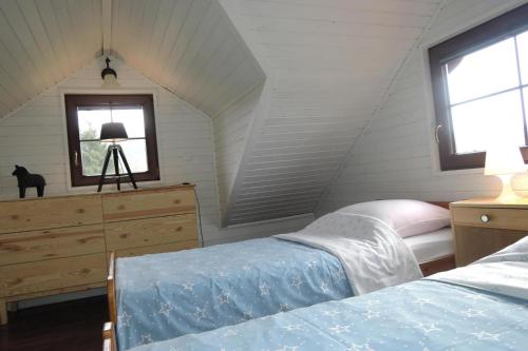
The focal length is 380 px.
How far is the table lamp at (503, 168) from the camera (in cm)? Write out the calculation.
Edge pixels: (505, 142), (505, 203)
True size ≈ 29.8 cm
Size in pixels = 203 - 142 = 61 px
Distance from the camera = focal length · true size / size in pixels = 380 · 29.8 / 61 = 185.6 cm
